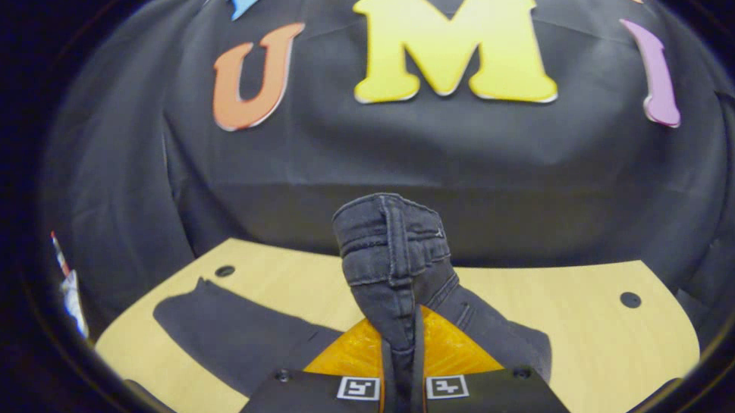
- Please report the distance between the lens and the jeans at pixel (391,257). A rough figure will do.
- 113 millimetres
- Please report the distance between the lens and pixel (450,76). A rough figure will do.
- 329 millimetres
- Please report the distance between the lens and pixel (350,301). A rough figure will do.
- 391 millimetres
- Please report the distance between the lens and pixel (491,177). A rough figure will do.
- 361 millimetres
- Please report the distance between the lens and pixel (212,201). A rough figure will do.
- 634 millimetres
